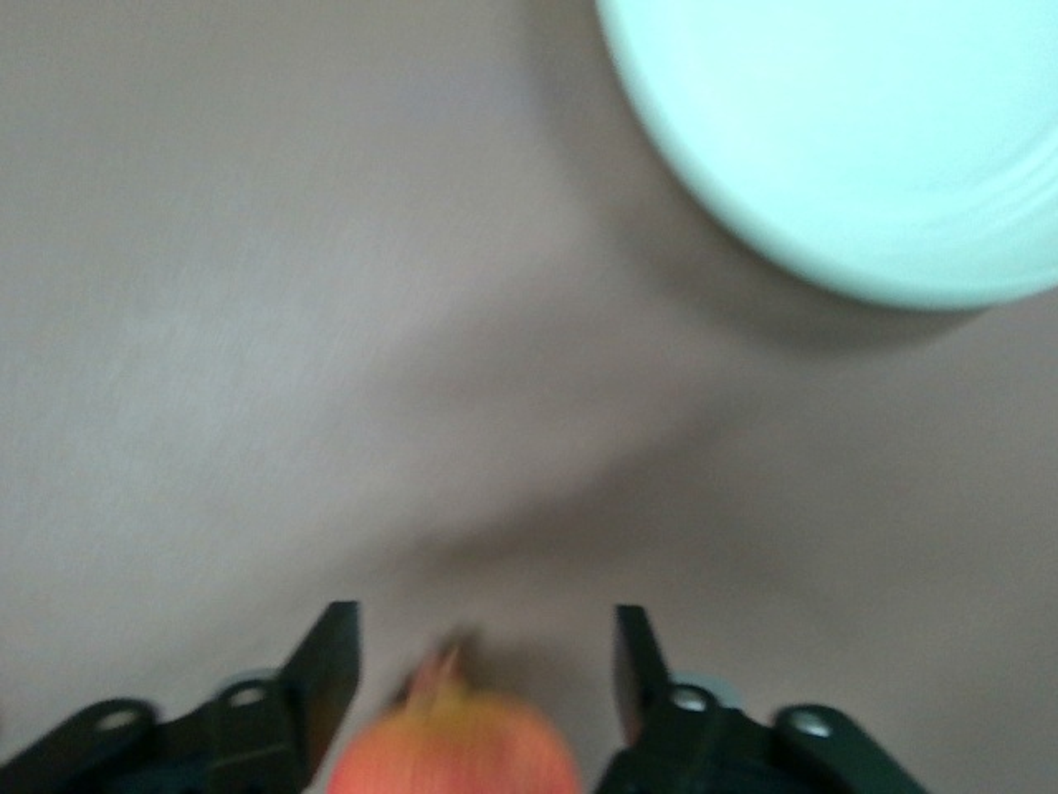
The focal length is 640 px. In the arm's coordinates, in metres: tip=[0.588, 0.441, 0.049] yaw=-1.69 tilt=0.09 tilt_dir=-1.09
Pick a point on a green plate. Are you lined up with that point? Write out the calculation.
Green plate: pixel (860, 149)
Going straight down, the gripper lands at: (488, 565)
Gap right in the image ~ 0.126 m
Gap up in the image ~ 0.138 m
Image right, in the arm's axes = (cos(yaw), sin(yaw)) = (cos(-1.69), sin(-1.69)) = (-0.119, -0.993)
Image up, in the arm's axes = (-sin(yaw), cos(yaw)) = (0.993, -0.119)
Move = gap right * image right + gap up * image up = 0.126 * (-0.119, -0.993) + 0.138 * (0.993, -0.119) = (0.122, -0.142) m
New position = tip + move = (0.588, 0.441) + (0.122, -0.142) = (0.710, 0.299) m
Distance to move = sqrt(0.122**2 + (-0.142)**2) = 0.187 m
Lined up (within 0.02 m)? 0.187 >= 0.02, so no
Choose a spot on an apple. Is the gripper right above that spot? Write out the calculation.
Apple: pixel (452, 748)
Going straight down, the gripper lands at: (488, 565)
Gap right in the image ~ -0.010 m
Gap up in the image ~ -0.022 m
Image right, in the arm's axes = (cos(yaw), sin(yaw)) = (cos(-1.69), sin(-1.69)) = (-0.119, -0.993)
Image up, in the arm's axes = (-sin(yaw), cos(yaw)) = (0.993, -0.119)
Move = gap right * image right + gap up * image up = -0.010 * (-0.119, -0.993) + (-0.022) * (0.993, -0.119) = (-0.021, 0.013) m
New position = tip + move = (0.588, 0.441) + (-0.021, 0.013) = (0.567, 0.454) m
Distance to move = sqrt((-0.021)**2 + 0.013**2) = 0.025 m
Lined up (within 0.02 m)? 0.025 >= 0.02, so no
